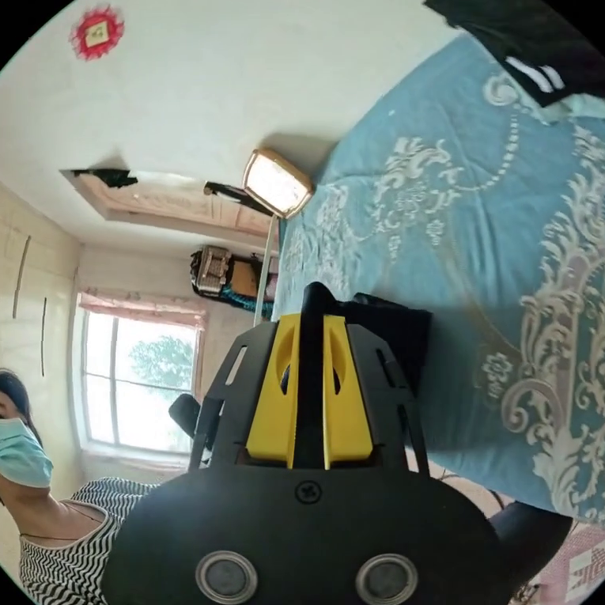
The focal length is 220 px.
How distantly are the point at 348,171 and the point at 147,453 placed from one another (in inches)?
195.99

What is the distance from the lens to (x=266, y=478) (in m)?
0.044

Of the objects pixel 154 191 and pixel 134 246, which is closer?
pixel 154 191

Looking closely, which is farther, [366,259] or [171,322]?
[171,322]

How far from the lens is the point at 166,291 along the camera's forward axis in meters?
3.121

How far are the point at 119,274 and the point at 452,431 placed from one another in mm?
4155

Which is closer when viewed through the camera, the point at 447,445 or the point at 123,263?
the point at 447,445

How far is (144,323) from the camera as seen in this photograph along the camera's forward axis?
10.368ft

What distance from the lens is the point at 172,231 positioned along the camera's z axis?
221.7 centimetres

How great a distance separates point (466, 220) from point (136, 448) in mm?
5184

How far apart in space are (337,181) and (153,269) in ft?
10.937

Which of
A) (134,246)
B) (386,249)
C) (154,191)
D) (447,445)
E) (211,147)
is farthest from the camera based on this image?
(134,246)

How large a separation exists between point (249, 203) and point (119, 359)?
355.8 centimetres

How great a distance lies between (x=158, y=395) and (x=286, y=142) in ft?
13.494

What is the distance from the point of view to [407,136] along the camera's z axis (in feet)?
1.493

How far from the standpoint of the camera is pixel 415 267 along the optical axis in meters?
0.409

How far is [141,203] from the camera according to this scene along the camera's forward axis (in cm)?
174.0

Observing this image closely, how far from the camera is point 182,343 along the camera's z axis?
11.071ft

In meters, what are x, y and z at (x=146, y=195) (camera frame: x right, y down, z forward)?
(-1.390, -0.979, 1.592)

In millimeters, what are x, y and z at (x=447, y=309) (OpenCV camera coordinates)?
(239, 8, 321)

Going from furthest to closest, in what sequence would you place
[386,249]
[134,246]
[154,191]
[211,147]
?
1. [134,246]
2. [154,191]
3. [211,147]
4. [386,249]

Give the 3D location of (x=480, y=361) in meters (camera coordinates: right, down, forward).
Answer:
(0.249, 0.078, 0.242)

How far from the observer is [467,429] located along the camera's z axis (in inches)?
8.89
